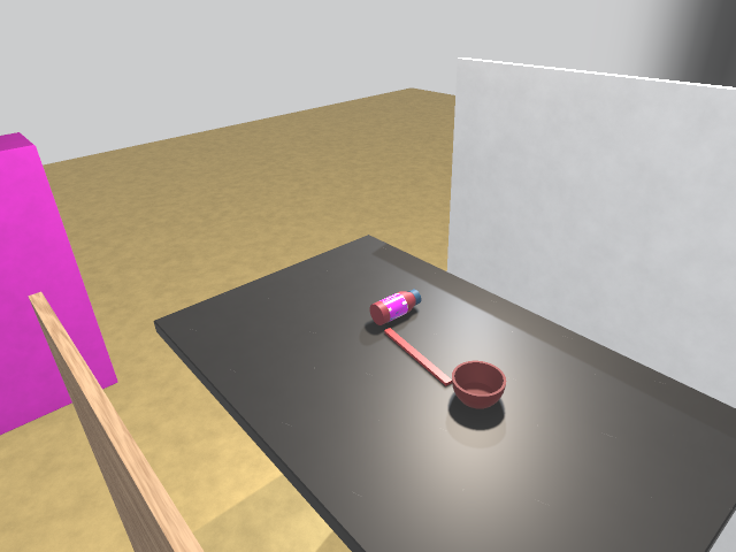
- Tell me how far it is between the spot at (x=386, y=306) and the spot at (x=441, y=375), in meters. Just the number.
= 0.178
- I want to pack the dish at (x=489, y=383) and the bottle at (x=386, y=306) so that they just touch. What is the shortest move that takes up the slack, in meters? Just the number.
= 0.186
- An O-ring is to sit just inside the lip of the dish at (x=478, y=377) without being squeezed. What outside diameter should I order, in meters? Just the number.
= 0.072
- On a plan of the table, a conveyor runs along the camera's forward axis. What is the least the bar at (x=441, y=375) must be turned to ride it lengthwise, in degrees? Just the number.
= 31
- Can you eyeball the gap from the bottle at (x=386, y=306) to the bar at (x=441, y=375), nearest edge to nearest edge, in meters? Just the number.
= 0.013
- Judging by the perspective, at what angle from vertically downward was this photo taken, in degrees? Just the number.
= 60
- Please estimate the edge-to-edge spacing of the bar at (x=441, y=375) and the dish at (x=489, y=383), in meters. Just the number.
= 0.011
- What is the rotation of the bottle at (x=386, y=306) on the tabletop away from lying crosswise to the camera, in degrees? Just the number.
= 38
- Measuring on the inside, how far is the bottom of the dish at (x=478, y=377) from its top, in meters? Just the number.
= 0.033
